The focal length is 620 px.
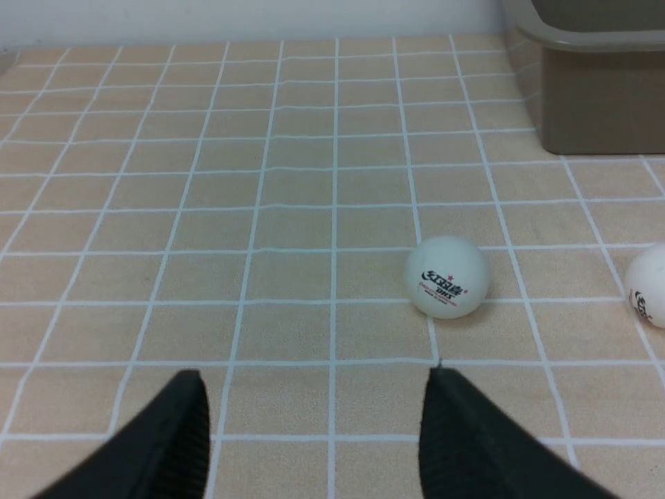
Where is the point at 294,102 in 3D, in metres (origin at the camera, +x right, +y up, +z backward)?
(-0.028, 0.107, -0.459)

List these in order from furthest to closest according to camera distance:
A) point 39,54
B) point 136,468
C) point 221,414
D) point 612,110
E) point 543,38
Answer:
point 39,54
point 612,110
point 543,38
point 221,414
point 136,468

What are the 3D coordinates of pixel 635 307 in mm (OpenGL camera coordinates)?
(139, -27, -296)

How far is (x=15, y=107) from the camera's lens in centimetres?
47.2

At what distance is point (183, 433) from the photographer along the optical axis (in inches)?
3.63

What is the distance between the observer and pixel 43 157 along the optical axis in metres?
0.418

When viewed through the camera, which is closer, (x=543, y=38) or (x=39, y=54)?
(x=543, y=38)

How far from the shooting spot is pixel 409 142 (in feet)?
1.342

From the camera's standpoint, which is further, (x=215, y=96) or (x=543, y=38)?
(x=215, y=96)

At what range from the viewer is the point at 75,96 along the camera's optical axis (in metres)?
0.480

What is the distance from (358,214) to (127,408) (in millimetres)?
162

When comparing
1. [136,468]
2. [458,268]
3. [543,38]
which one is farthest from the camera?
[543,38]

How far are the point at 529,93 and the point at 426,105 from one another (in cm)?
6.9

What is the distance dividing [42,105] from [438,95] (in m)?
0.300

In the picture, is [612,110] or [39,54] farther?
[39,54]

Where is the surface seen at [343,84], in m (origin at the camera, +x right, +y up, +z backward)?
(0.009, 0.126, -0.480)

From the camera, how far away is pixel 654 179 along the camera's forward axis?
0.386m

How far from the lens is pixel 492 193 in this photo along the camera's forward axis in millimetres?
370

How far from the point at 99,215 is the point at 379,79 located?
23.9cm

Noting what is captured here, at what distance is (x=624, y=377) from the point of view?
27.7 cm

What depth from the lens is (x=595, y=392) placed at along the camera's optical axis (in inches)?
10.67

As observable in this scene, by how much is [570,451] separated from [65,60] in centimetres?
48.8

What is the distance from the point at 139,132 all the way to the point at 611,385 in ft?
1.101
